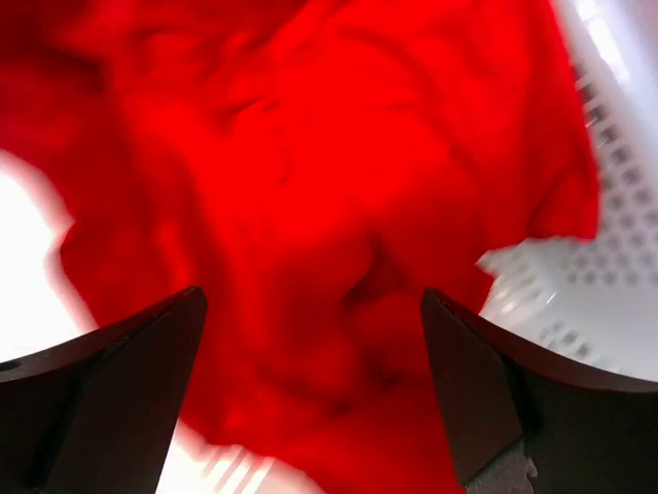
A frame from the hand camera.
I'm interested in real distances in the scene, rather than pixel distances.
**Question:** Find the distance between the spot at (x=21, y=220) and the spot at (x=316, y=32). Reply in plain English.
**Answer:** The Euclidean distance from the spot at (x=21, y=220) to the spot at (x=316, y=32) measures 10.1 in.

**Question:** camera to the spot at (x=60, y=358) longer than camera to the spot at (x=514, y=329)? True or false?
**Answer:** False

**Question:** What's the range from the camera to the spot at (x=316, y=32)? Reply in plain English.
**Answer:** The spot at (x=316, y=32) appears at a camera distance of 8.5 in.

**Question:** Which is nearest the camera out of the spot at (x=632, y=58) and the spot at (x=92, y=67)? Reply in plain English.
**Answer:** Of the spot at (x=632, y=58) and the spot at (x=92, y=67), nearest the camera position is the spot at (x=632, y=58).

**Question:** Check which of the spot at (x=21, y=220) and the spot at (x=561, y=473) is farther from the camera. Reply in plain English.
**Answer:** Of the spot at (x=21, y=220) and the spot at (x=561, y=473), the one sitting further away is the spot at (x=21, y=220).

